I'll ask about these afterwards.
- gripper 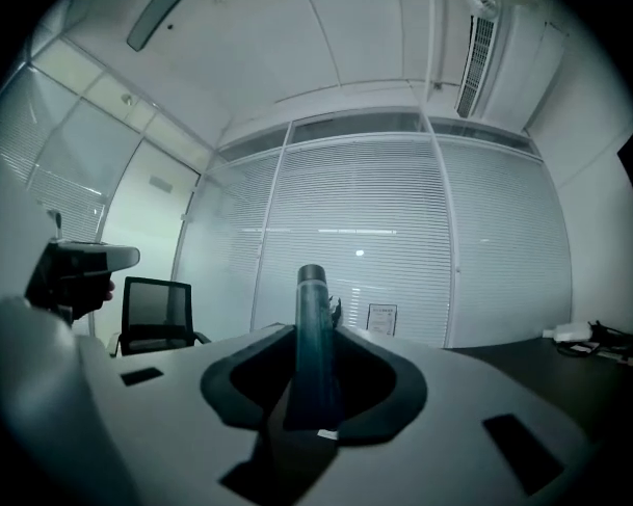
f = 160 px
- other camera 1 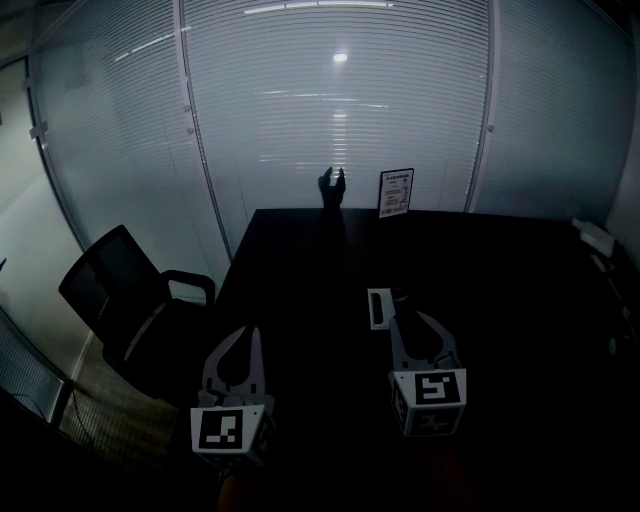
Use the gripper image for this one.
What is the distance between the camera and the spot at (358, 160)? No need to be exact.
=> 108 cm
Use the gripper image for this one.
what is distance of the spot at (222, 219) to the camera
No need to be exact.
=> 140 cm
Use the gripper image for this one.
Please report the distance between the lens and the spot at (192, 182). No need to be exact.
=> 164 cm
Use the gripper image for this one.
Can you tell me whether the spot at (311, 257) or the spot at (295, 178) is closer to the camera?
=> The spot at (311, 257)
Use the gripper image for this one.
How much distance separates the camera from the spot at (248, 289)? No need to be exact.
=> 113 cm
